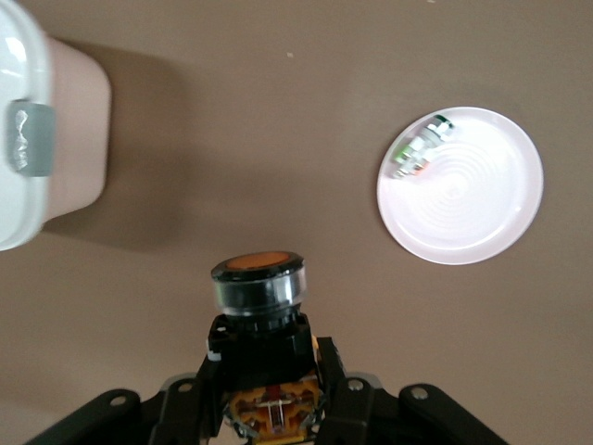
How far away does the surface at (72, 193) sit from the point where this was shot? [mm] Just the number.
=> 407
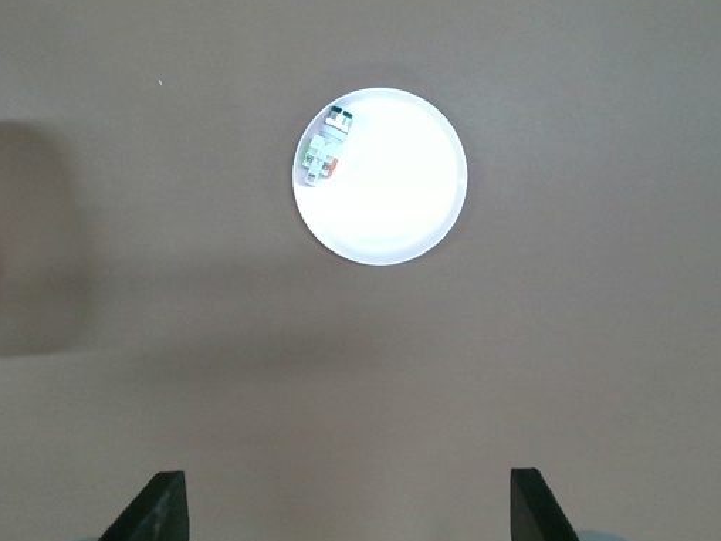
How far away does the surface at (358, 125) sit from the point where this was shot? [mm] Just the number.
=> 586
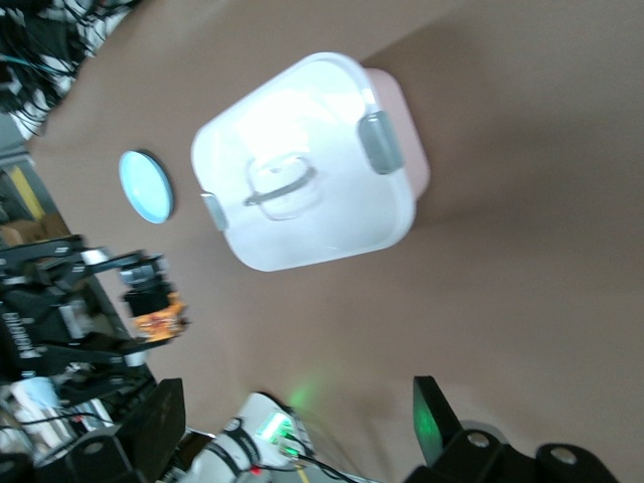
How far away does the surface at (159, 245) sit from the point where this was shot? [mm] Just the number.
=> 1076
